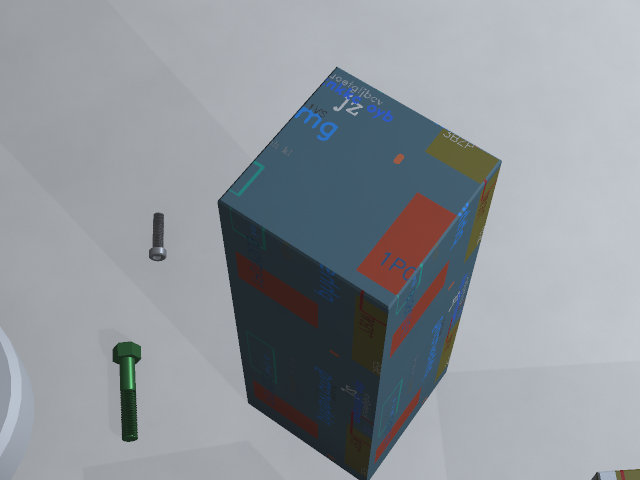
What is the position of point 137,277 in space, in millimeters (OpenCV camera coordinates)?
(-97, 20, 594)

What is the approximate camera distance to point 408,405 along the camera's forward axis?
518mm

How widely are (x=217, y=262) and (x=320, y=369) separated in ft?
0.526

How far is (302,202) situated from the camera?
15.23 inches

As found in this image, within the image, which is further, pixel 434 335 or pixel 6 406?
pixel 6 406

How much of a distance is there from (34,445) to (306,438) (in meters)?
0.134

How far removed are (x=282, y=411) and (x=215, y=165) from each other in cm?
16.2

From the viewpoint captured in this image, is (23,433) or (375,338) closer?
(375,338)

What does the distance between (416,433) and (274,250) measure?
0.198 m

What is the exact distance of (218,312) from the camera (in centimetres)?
58.4

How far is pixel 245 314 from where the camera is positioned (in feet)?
1.508

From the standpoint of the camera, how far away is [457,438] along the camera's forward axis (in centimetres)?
55.2

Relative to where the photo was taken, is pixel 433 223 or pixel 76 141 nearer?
pixel 433 223

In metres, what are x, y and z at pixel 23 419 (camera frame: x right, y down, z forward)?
(-0.141, 0.086, 0.533)

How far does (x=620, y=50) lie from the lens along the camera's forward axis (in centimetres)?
66.9

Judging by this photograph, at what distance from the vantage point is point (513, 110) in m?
0.647

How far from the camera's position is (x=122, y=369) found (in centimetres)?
55.9

